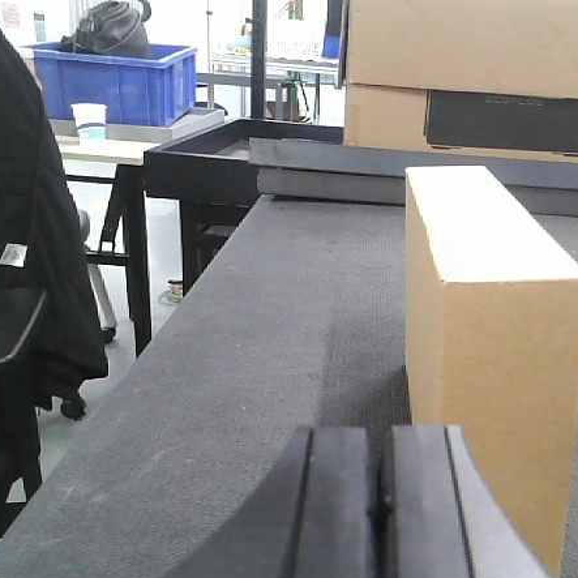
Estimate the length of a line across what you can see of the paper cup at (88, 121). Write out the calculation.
True size: about 7.4 cm
Edge pixels: (88, 103), (88, 137)
Apparent size = 137 - 103 = 34 px
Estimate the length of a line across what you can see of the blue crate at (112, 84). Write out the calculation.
True size: about 14.9 cm
Edge pixels: (111, 122), (113, 57)
Apparent size = sqrt((113 - 111)^2 + (122 - 57)^2) = 65 px
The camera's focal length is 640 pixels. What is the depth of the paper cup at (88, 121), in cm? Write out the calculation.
Distance = focal length * true size / apparent size = 640 * 7.4 / 34 = 139.3 cm
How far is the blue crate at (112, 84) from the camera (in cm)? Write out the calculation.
Distance = focal length * true size / apparent size = 640 * 14.9 / 65 = 146.7 cm
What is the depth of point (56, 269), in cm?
95.1
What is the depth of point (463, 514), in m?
0.087
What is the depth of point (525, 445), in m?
0.247
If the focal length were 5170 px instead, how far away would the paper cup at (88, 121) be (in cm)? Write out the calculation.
Distance = focal length * true size / apparent size = 5170 * 7.4 / 34 = 1125.2 cm
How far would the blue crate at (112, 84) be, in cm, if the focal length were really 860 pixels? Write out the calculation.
Distance = focal length * true size / apparent size = 860 * 14.9 / 65 = 197.1 cm
